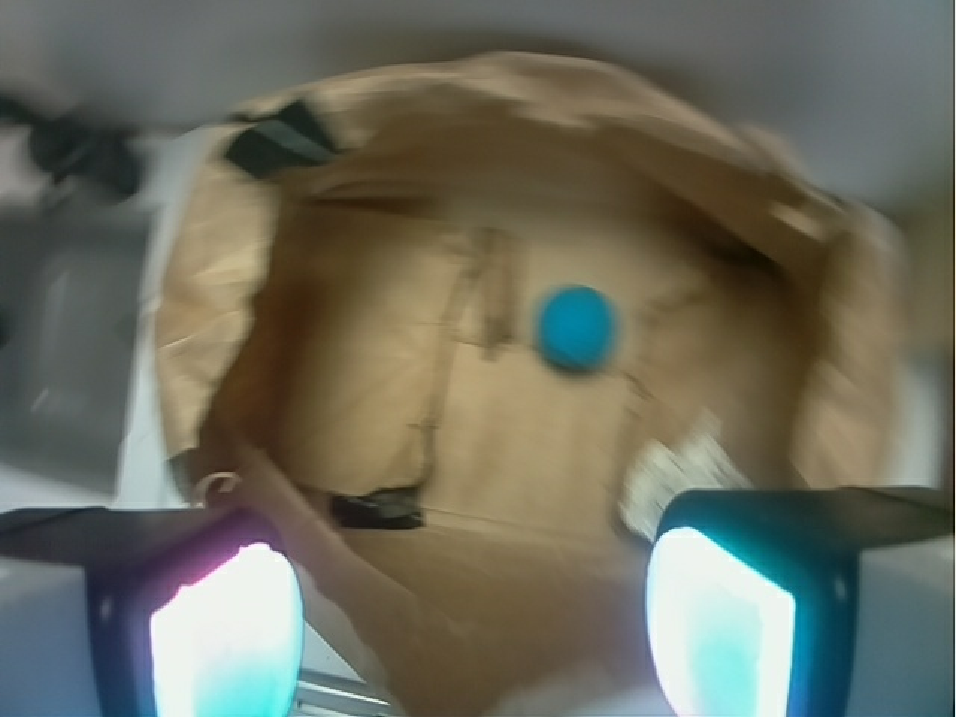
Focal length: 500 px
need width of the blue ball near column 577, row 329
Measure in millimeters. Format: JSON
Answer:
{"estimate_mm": 38}
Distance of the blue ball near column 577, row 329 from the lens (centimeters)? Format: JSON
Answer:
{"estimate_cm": 23}
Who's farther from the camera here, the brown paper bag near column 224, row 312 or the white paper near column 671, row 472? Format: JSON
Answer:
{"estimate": "white paper"}
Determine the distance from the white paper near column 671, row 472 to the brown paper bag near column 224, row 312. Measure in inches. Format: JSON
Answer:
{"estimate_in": 9}
